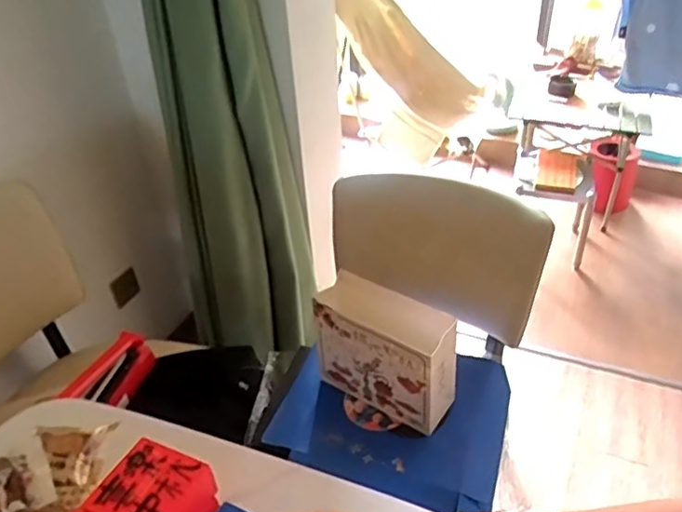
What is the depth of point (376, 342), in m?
1.08
